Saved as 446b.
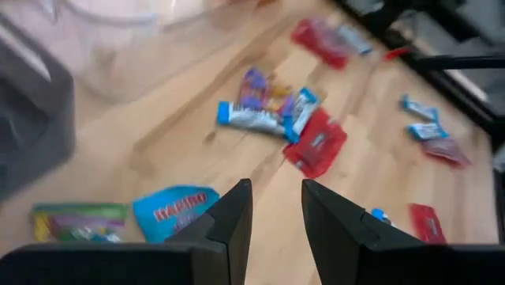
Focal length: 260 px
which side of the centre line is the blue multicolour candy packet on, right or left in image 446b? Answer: left
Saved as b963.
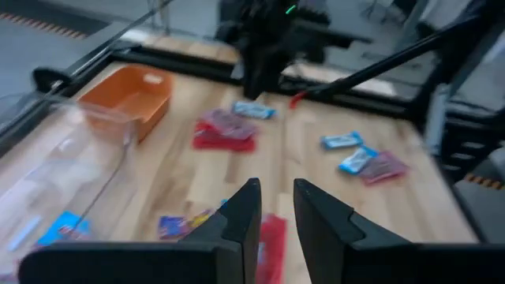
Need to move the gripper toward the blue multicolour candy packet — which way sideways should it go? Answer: right
